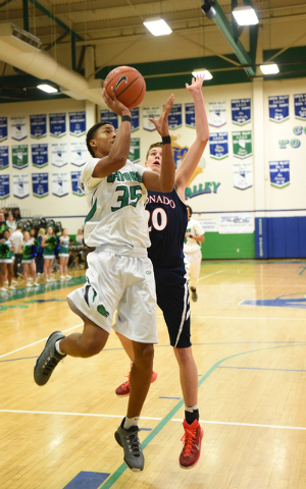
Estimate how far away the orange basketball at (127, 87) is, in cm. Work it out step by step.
Edges: (109, 72), (144, 97)
Actual size ≈ 25.0 cm
Size in the image = √((144 − 109)² + (97 − 72)²) = 43 px
Focal length ≈ 510 px
Depth = focal length × actual size / size in the image = 510 × 25.0 / 43 = 296.5 cm
